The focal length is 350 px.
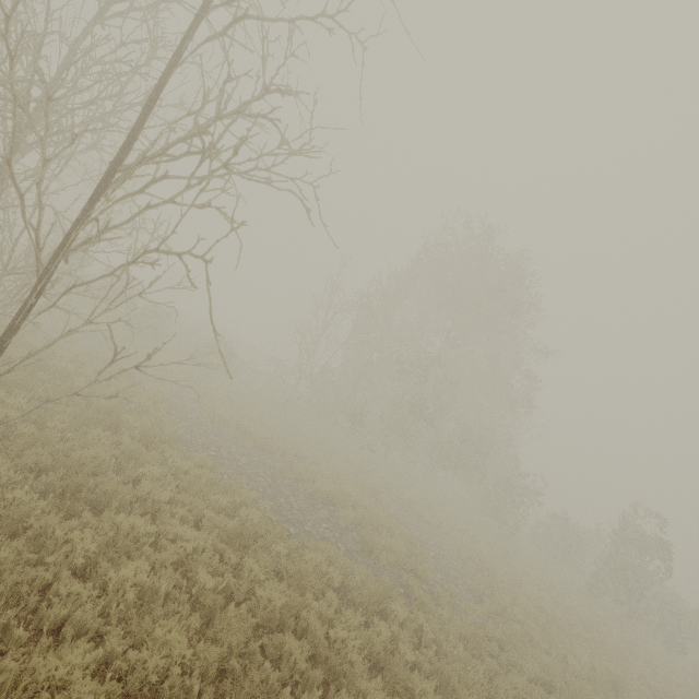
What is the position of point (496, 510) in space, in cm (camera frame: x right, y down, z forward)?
(1020, 1118, 2427)

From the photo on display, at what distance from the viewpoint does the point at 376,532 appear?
13.5m

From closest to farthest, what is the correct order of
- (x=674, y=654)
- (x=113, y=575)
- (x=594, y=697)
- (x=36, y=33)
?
(x=113, y=575) → (x=36, y=33) → (x=594, y=697) → (x=674, y=654)

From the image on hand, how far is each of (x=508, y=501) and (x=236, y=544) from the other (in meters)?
20.9

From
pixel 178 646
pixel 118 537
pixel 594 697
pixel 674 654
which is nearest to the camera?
pixel 178 646

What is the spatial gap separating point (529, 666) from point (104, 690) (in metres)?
10.7

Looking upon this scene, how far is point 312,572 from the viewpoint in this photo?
8492 millimetres

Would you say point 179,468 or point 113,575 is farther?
point 179,468

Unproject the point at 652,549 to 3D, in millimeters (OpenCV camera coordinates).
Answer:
(16517, 10922, 19047)

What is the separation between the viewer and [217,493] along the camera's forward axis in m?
9.73

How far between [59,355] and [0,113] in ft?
24.0

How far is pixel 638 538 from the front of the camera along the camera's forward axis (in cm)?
1952

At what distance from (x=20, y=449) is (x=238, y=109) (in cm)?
768

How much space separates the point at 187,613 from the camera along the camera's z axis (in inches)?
232

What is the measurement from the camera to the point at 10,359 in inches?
385

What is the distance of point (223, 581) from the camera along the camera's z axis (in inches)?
266

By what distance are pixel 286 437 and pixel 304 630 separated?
39.5 feet

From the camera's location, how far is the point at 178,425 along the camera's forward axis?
42.9 feet

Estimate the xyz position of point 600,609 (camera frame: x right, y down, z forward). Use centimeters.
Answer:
(1307, 1358, 1822)

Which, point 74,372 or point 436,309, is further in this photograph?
point 436,309

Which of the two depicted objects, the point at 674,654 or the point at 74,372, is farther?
the point at 674,654

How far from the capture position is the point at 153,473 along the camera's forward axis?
341 inches
